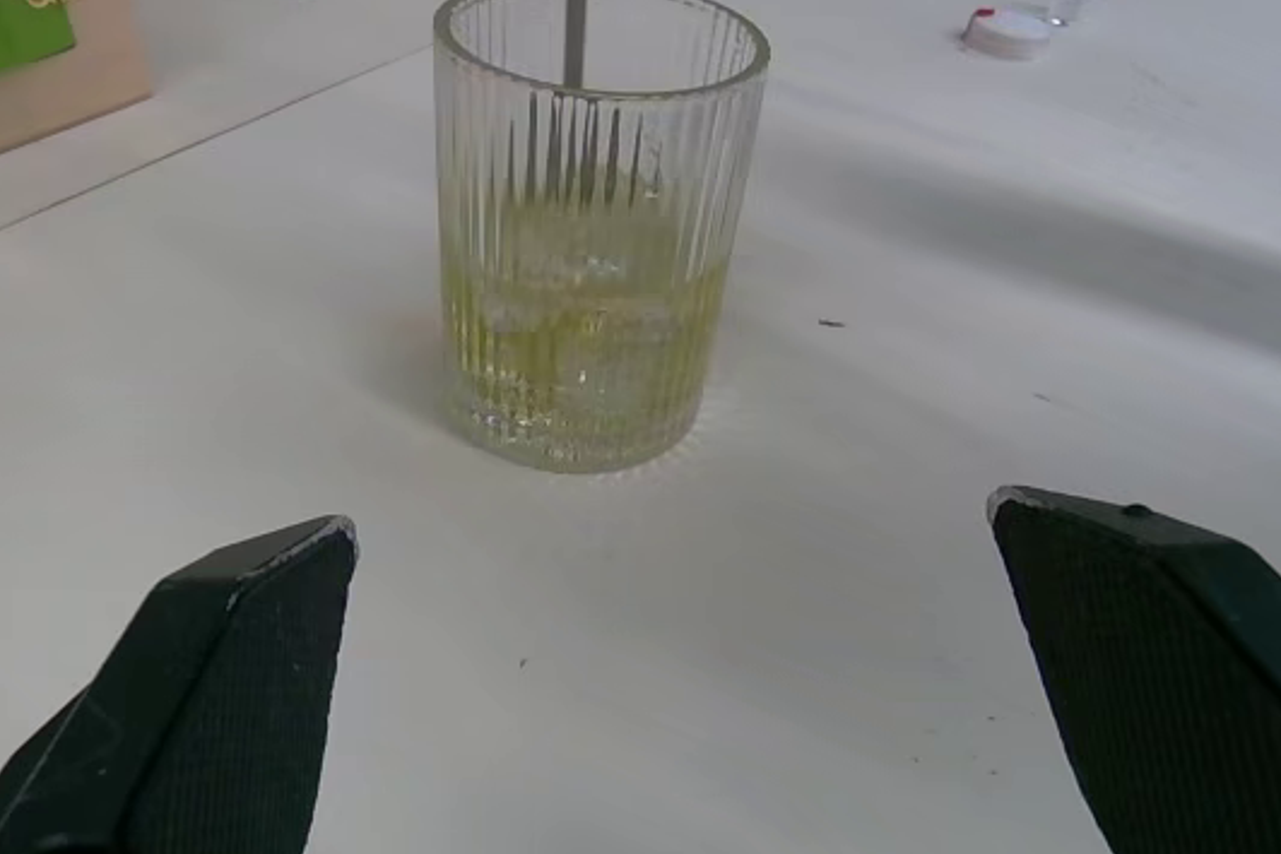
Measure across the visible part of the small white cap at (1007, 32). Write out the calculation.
Real size ~ 3.8 cm
Edges: (968, 25), (1048, 41)
Size in pixels = sqrt((1048 - 968)**2 + (41 - 25)**2) = 82 px
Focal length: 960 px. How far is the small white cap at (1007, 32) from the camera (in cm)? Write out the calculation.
Depth = focal length * real size / size in pixels = 960 * 3.8 / 82 = 44.5 cm
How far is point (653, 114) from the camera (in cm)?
18.4
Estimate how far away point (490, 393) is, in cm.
22.7
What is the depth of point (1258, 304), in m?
0.305
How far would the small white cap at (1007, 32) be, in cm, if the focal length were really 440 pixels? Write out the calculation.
Depth = focal length * real size / size in pixels = 440 * 3.8 / 82 = 20.4 cm
